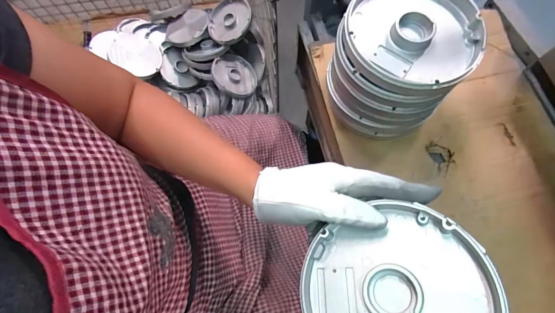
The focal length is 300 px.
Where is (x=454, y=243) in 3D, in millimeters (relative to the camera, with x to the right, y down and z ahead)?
(137, 68, 235)

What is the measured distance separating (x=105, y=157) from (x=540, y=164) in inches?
20.29

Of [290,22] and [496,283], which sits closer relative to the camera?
[496,283]

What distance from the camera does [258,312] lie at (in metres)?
0.437

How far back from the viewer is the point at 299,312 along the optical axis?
0.455m

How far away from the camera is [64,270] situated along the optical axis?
0.568 feet

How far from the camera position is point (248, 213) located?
530 millimetres

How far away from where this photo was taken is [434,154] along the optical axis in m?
0.410

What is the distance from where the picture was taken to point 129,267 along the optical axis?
226 millimetres

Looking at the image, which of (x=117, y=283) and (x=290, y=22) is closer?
(x=117, y=283)

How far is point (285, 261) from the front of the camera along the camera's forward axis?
54.6 centimetres

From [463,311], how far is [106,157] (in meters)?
0.292

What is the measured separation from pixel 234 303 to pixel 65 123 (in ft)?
1.069

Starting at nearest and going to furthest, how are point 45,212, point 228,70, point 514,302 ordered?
point 45,212
point 514,302
point 228,70

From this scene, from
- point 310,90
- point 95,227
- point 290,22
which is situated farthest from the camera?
point 290,22

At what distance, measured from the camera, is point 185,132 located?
32.6 cm

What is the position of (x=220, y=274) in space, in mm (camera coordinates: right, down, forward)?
(-78, 162, 414)

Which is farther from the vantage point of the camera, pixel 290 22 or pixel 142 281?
pixel 290 22

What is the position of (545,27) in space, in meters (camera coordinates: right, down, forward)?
(0.635, -0.305, 0.716)

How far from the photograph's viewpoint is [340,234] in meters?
0.268

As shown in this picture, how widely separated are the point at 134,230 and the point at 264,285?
11.53 inches

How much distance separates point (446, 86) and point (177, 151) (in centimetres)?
27.9

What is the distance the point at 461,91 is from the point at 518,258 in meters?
0.229
